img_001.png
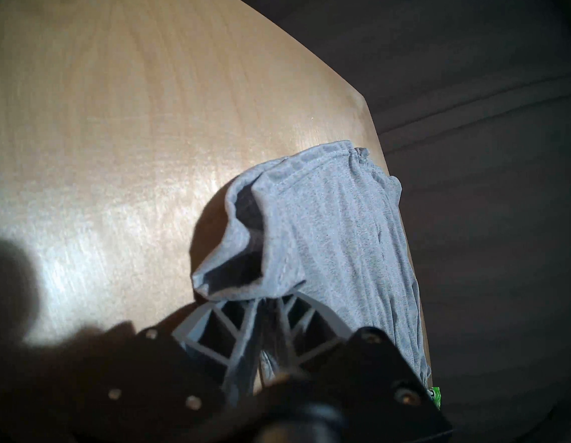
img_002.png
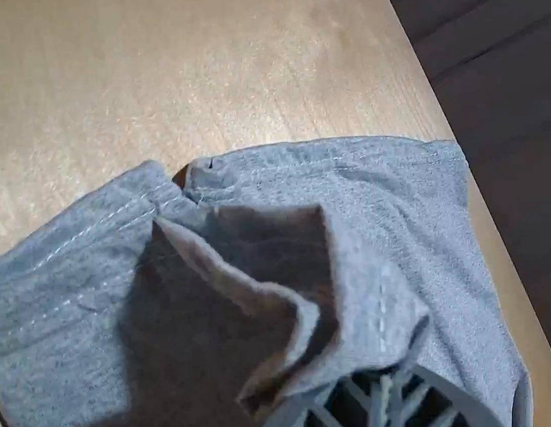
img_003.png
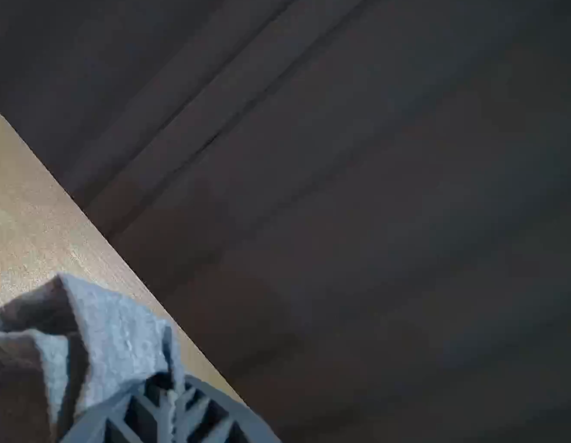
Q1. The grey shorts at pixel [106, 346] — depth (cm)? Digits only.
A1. 11.4

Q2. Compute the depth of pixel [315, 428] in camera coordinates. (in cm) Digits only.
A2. 100.2

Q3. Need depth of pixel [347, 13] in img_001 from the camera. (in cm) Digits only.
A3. 89.6

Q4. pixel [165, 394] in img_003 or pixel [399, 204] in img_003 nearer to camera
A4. pixel [165, 394] in img_003

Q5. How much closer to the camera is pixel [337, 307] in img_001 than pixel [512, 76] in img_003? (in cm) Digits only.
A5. 52.2

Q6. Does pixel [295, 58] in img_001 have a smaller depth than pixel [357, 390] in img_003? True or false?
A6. True.

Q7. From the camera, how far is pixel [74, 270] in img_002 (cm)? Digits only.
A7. 17.1

